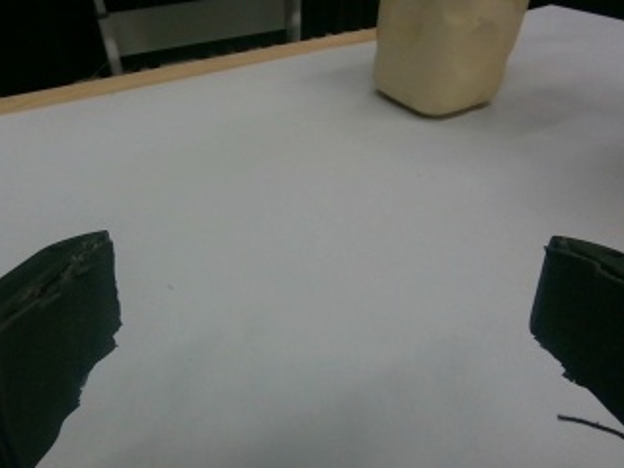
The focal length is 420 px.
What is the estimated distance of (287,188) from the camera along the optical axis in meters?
0.257

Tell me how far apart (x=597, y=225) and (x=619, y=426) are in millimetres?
121

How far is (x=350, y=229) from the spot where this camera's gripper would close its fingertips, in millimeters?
117

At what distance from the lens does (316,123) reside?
12.63 inches

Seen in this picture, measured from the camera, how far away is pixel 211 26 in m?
1.643

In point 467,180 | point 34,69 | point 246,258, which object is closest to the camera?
point 246,258

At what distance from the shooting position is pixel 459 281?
0.667 ft

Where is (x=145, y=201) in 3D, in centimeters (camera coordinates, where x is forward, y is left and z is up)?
(24.2, 9.8, 1.9)

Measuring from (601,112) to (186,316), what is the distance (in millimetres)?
354

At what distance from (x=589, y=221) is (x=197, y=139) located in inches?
9.81

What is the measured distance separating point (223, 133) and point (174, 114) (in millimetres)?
54

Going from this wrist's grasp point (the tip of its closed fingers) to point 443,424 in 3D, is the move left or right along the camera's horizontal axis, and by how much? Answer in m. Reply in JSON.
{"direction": "right", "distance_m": 0.044}

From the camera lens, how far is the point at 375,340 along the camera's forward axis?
0.176 m

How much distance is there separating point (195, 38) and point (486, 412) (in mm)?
1779

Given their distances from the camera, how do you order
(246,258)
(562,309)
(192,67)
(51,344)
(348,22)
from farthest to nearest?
(348,22), (192,67), (246,258), (562,309), (51,344)

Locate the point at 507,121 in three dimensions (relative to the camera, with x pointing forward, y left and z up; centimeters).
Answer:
(33.1, -14.8, 8.5)

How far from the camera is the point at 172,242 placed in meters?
0.216

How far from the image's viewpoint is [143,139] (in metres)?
0.298

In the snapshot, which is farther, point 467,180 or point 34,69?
point 34,69

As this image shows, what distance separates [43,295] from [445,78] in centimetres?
30.4

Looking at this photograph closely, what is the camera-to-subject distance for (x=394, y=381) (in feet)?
0.533

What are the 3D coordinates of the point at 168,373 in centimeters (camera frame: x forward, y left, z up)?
(16.1, 5.6, -5.4)

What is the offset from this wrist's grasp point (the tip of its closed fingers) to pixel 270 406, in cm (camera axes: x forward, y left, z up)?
(3.9, 1.7, -5.5)

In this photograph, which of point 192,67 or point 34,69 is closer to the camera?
point 192,67

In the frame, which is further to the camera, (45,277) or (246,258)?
(246,258)

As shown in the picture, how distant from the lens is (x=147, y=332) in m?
0.174

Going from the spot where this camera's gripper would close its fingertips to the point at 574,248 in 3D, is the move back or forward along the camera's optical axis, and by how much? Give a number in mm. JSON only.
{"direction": "back", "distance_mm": 30}
